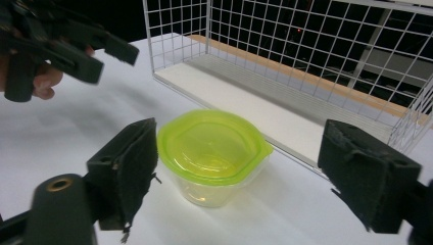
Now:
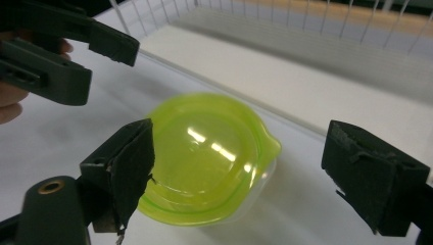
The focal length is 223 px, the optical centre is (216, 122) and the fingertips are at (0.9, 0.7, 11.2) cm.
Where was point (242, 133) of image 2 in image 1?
[244, 141]
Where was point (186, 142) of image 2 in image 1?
[199, 143]
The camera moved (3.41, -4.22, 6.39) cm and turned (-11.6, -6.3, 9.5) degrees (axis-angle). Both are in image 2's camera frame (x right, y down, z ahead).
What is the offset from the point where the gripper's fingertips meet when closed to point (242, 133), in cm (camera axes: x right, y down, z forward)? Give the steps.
Match in image 1: (244, 141)
Lens distortion: small
Without the rotation = (244, 141) rotated by (11.6, 6.3, -9.5) degrees = (269, 89)
Parallax in y = 89 − 133 = -44 px
Pixels from centre = 89 − 122 = -33 px
Depth = (focal length × move down − pixels from centre × move ahead) ÷ parallax = (223 × (-4.22) − (-33) × 6.39) ÷ (-44) = (-941.06 − (-210.87)) ÷ (-44) = -730.19 ÷ (-44) = 16.6 cm
Right of the camera = (x − centre x) × depth ÷ focal length = (242 − 216) × 16.6 ÷ 223 = 1.9 cm
Down from the camera = (y − centre y) × depth ÷ focal length = (133 − 122) × 16.6 ÷ 223 = 0.8 cm
From the fingertips = (right, down, depth) − fingertips = (1.9, 0.8, 16.6) − (0.9, 0.7, 11.2) = (1.0, 0.1, 5.4) cm
Is that point where the fingertips would close? no
